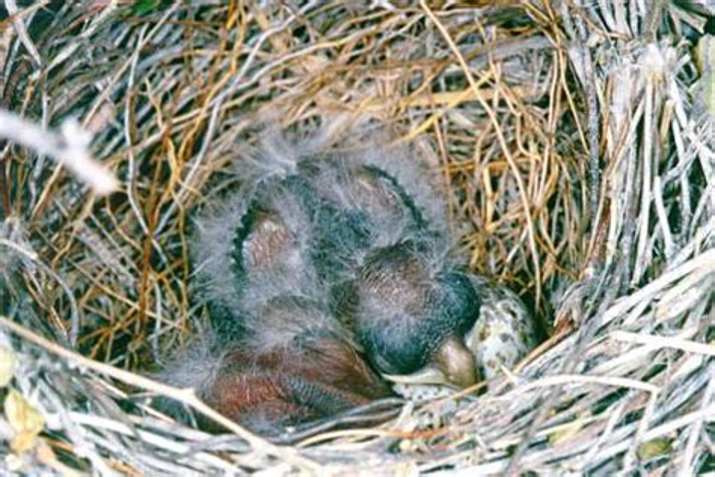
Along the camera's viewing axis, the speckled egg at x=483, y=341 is 0.24 m out.
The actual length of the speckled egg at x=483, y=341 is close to 0.02 m.
